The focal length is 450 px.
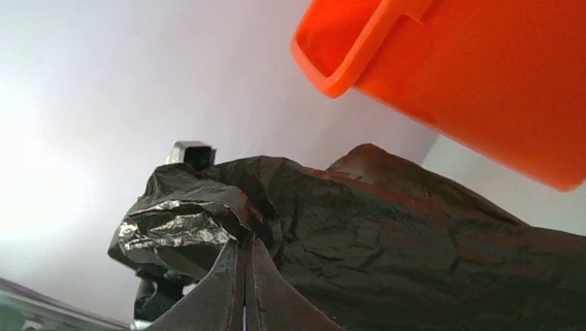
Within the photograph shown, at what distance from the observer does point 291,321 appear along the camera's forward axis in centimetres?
7.7

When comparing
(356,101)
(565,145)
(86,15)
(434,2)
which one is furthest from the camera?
(356,101)

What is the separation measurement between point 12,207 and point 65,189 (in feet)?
0.346

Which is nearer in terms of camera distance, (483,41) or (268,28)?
(483,41)

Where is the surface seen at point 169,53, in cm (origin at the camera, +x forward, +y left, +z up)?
(80.8, 22.7, 20.6)

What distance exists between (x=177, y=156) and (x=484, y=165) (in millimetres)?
534

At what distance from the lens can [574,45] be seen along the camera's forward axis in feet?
1.708

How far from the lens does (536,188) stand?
67.8cm

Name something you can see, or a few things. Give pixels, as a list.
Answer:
- bag [428, 240]

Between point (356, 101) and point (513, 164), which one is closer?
point (513, 164)

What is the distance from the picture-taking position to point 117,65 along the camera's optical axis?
787 mm

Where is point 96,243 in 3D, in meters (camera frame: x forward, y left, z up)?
(0.863, 0.400, -0.159)

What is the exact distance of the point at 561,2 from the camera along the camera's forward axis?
0.493 meters

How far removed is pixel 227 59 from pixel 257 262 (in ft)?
2.529

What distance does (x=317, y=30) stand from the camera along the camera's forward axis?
2.324ft

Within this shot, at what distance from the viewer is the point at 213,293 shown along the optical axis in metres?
0.090

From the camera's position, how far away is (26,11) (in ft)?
2.379

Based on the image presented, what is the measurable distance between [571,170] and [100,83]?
0.749 m
